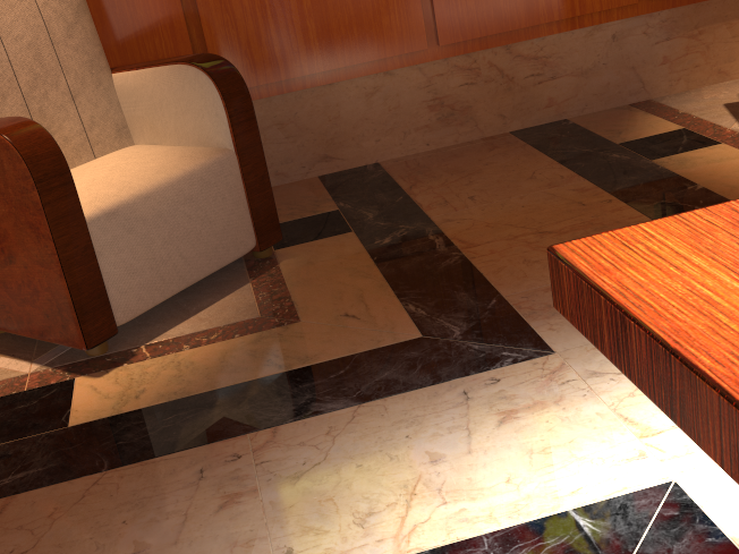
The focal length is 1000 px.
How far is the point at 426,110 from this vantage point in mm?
3622

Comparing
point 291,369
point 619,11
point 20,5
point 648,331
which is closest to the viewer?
point 648,331

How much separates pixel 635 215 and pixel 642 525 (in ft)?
4.38

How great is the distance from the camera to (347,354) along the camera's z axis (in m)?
2.26

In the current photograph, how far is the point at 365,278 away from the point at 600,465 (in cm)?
107

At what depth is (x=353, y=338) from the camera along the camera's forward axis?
2.33m

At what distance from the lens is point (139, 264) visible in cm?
250

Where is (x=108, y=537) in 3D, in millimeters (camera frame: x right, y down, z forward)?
(-457, 456, 1758)

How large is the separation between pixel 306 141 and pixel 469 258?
113cm

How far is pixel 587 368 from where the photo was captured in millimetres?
2009

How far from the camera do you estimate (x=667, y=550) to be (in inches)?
58.4

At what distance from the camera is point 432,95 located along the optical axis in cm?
361

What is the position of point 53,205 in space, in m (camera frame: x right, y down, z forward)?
(-0.72, -0.16, 2.29)

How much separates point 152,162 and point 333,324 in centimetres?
68

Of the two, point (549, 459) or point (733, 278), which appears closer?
point (733, 278)

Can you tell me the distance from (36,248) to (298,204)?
1.15 meters

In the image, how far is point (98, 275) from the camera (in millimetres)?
2411

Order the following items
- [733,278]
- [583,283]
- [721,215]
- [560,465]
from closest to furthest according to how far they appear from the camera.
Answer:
[733,278] → [583,283] → [721,215] → [560,465]

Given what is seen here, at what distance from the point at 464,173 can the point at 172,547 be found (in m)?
1.94

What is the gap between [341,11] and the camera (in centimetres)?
340

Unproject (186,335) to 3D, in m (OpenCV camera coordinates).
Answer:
(-0.46, 0.15, 2.51)

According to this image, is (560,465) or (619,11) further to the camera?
(619,11)

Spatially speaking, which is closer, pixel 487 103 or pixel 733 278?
pixel 733 278
